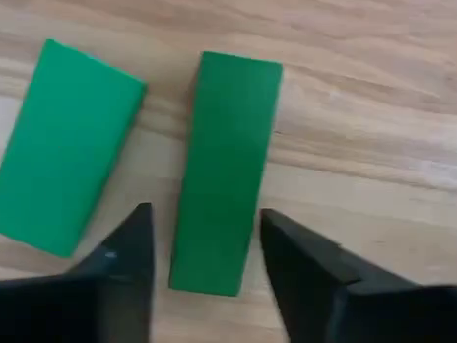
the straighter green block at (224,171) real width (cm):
2.3
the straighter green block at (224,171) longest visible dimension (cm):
7.1
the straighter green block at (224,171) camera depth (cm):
9.3
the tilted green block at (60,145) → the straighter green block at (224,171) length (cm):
4.7
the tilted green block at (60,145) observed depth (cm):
9.1
